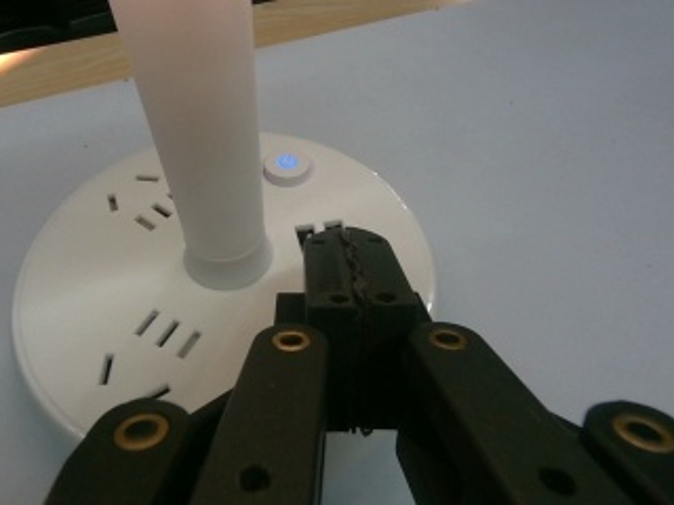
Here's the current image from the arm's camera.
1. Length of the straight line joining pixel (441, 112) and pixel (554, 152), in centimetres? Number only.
5.5
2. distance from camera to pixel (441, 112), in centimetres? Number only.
22.7
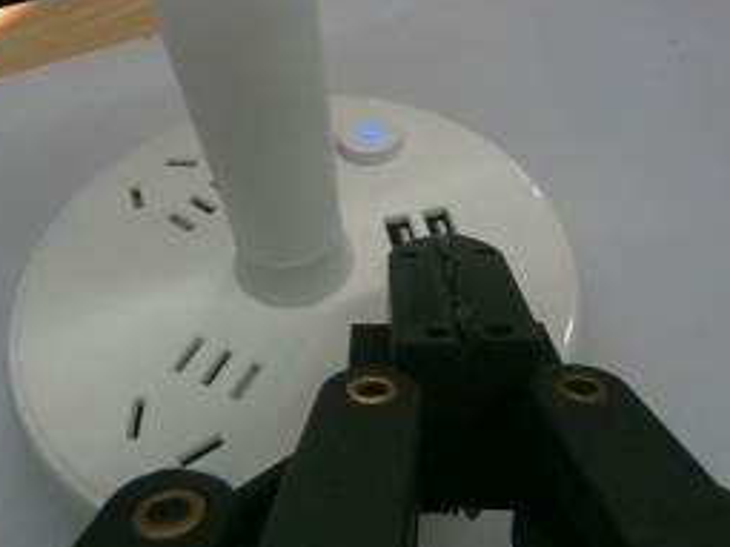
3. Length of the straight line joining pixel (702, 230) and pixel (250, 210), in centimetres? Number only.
12.8
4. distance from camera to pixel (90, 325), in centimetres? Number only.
12.1
